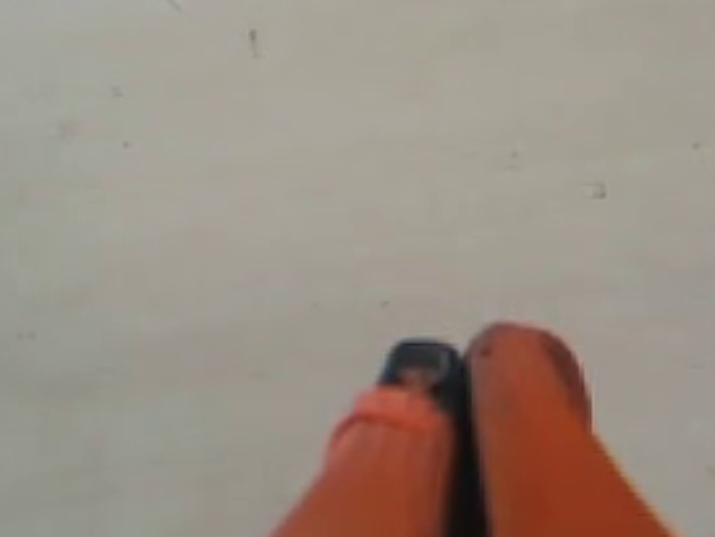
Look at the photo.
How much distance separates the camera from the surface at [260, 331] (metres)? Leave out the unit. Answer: 0.406
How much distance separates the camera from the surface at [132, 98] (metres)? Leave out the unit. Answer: 0.515
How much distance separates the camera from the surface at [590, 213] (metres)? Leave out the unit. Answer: 0.415
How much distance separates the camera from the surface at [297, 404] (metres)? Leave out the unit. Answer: 0.381
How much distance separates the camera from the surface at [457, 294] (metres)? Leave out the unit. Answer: 0.400
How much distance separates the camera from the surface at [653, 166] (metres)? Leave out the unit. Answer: 0.426
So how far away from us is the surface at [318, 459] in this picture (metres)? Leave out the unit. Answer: 0.365
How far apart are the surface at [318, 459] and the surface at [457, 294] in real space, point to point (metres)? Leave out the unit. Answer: 0.069
